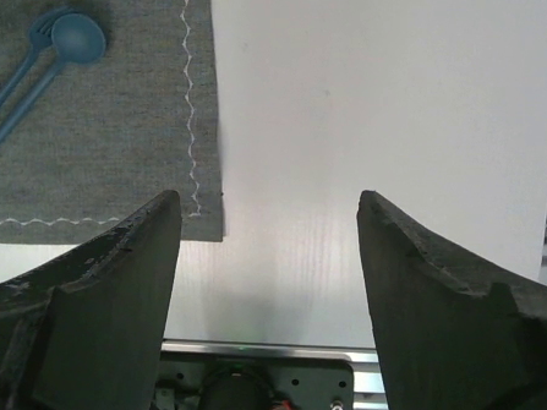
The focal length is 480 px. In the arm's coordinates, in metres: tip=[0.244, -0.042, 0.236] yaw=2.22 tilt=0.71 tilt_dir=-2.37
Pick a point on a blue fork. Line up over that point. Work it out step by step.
Blue fork: at (40, 29)
Where the gripper would land: (297, 110)
Gap right in the picture ~ -0.205 m
Gap up in the picture ~ 0.061 m
Picture right, in the arm's axes = (cos(yaw), sin(yaw)) = (cos(2.22), sin(2.22)) = (-0.605, 0.797)
Picture up, in the arm's axes = (-sin(yaw), cos(yaw)) = (-0.797, -0.605)
Move = gap right * picture right + gap up * picture up = -0.205 * (-0.605, 0.797) + 0.061 * (-0.797, -0.605) = (0.075, -0.200) m
New position = tip + move = (0.244, -0.042) + (0.075, -0.200) = (0.319, -0.242) m
Distance to move = sqrt(0.075**2 + (-0.200)**2) = 0.214 m
Lined up already (within 0.02 m)? 0.214 >= 0.02, so no
